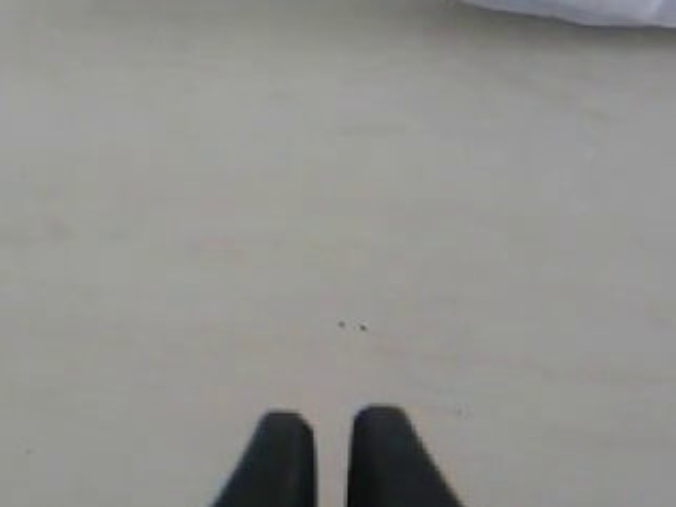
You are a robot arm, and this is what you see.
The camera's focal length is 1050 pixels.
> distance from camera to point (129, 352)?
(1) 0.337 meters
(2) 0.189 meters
(1)
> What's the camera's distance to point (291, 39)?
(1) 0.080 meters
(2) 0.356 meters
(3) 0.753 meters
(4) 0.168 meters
(2)
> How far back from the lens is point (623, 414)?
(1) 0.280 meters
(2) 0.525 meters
(1)
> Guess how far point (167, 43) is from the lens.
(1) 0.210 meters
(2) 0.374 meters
(2)
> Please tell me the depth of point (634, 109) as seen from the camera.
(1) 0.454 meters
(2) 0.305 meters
(2)
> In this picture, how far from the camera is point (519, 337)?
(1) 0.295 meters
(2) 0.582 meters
(1)
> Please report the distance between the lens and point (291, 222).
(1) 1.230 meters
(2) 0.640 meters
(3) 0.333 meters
(3)
